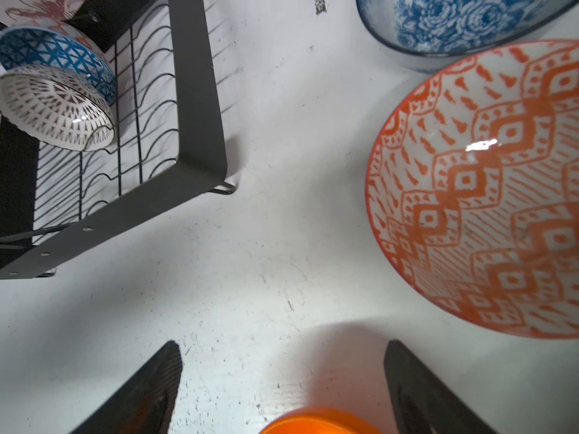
| finger-to-blue floral bowl seen at [433, 32] gap | 21.1 cm |
| finger-to-dish rack seen at [66, 198] gap | 41.3 cm |
| finger-to-black-white radial bowl seen at [45, 98] gap | 43.0 cm |
